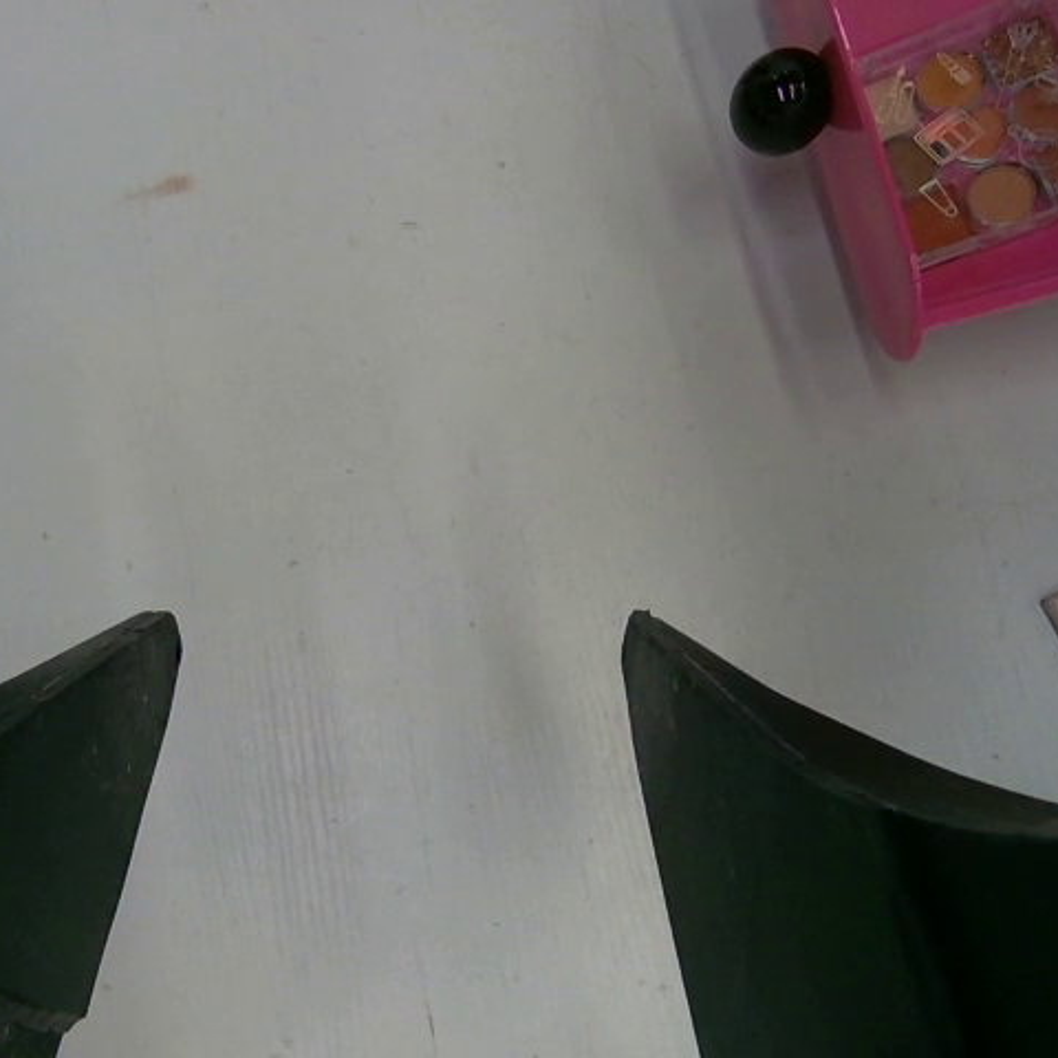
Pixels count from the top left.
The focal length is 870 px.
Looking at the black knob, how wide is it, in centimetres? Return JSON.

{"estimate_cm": 2.8}

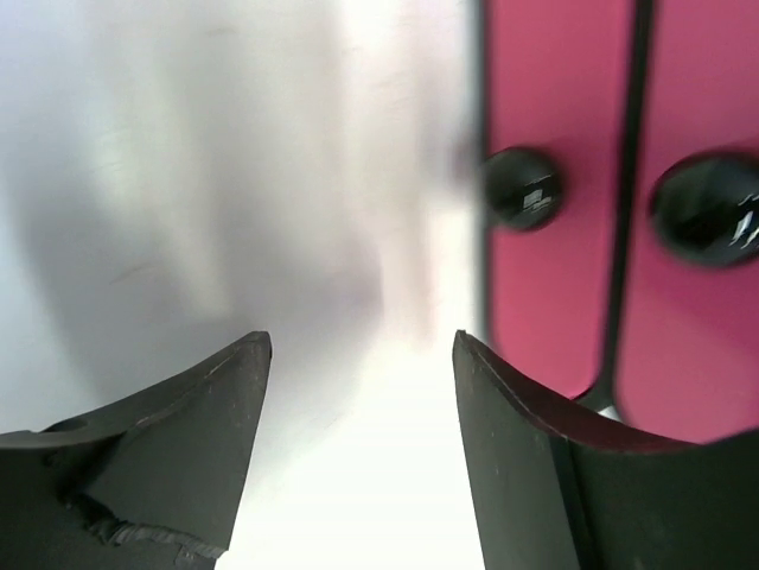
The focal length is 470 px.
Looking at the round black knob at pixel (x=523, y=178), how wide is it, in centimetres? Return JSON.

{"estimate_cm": 2.6}

